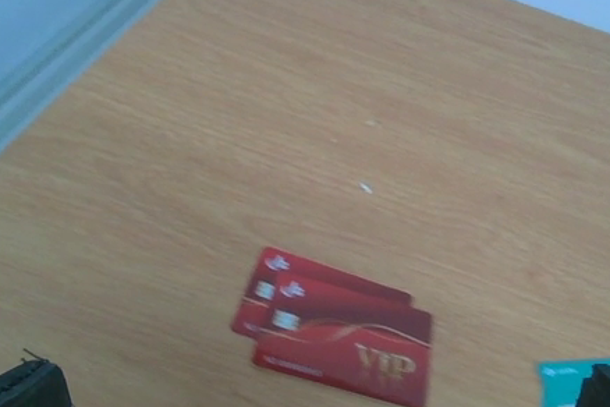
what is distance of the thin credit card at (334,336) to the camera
about 0.27m
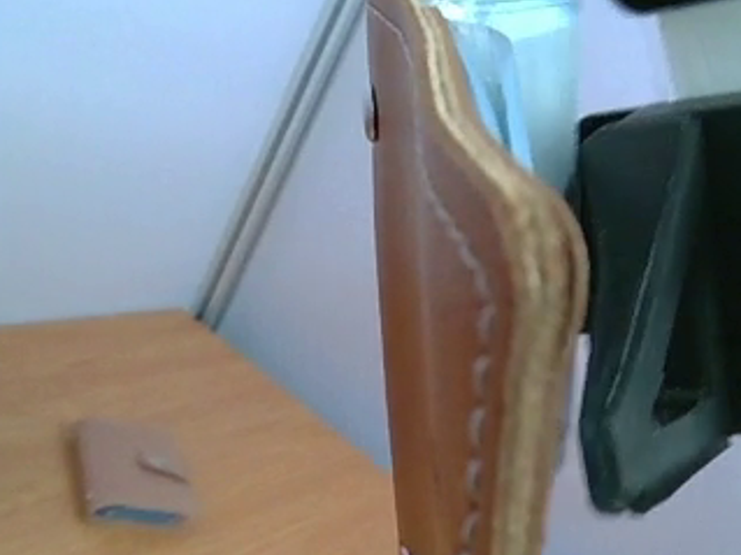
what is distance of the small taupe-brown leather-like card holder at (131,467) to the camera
about 0.69m
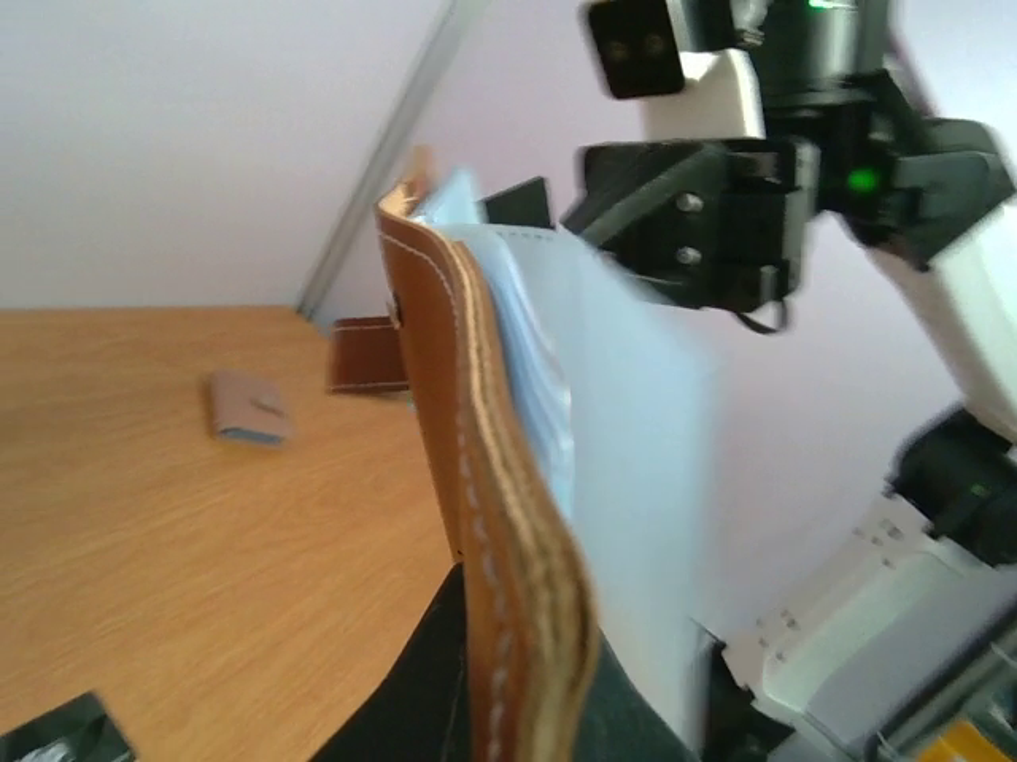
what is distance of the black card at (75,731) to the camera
about 0.36m
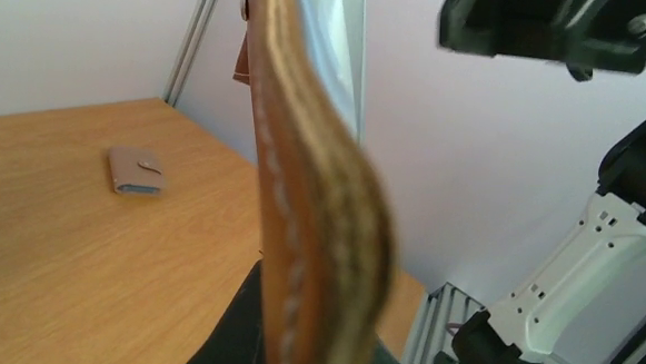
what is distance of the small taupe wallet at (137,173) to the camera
about 0.69m
